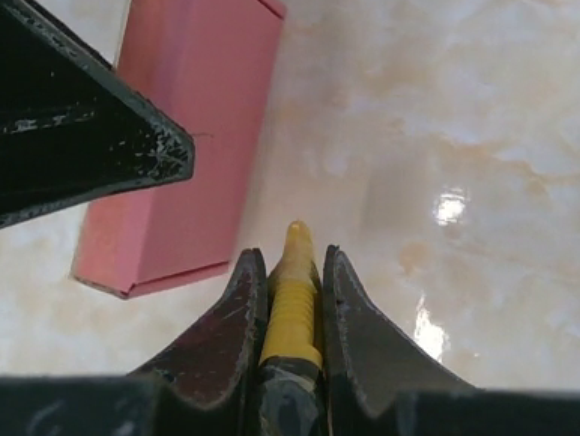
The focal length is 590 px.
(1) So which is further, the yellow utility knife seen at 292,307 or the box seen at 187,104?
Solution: the box
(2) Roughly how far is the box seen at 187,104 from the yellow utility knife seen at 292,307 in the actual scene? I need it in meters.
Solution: approximately 0.125 metres
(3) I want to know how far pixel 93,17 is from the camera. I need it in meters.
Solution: approximately 0.316 metres
